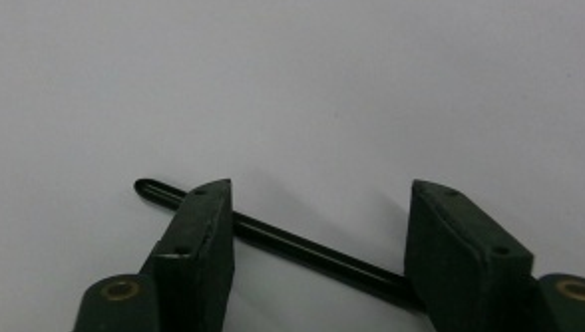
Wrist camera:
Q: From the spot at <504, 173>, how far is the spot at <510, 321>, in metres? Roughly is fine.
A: 0.06 m
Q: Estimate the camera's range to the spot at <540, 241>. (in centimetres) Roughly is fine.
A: 11 cm
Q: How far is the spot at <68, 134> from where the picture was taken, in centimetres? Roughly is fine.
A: 12 cm
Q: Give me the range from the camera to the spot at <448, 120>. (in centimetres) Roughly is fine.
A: 13 cm
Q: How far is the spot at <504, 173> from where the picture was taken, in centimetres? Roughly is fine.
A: 12 cm
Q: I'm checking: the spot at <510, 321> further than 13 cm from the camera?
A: No
